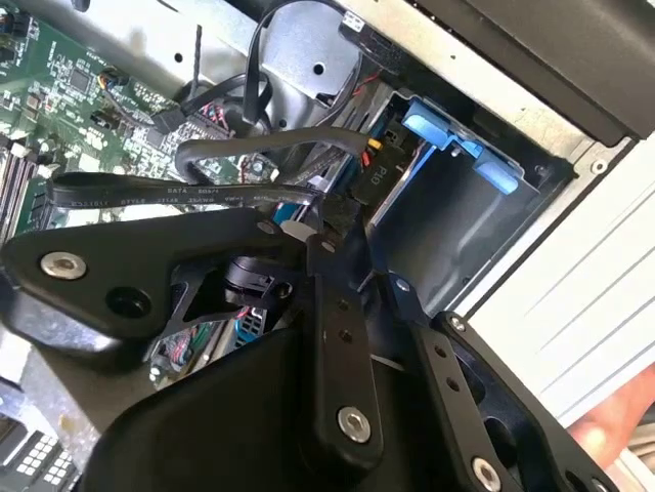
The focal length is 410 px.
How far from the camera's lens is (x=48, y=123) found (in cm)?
28.4

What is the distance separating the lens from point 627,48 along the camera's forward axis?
118 millimetres

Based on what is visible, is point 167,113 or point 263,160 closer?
point 167,113

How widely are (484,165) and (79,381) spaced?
0.13 m

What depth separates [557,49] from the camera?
11.8 cm

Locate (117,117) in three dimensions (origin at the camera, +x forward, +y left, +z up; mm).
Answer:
(280, 146, 89)

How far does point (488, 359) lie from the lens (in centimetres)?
10.3

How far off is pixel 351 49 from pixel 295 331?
0.15m

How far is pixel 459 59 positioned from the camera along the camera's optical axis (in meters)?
0.12

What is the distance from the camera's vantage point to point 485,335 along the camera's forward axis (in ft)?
1.21

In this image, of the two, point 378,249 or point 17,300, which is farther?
point 378,249

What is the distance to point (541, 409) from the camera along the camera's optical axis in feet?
0.30

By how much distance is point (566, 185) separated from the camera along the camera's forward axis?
13.9 cm

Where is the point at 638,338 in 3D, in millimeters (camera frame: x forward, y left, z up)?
(361, -281, -84)

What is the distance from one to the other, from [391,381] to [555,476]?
3.4 centimetres

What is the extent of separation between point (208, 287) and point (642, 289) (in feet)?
1.25

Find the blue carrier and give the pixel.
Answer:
[451,138]

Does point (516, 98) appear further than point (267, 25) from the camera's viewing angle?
No
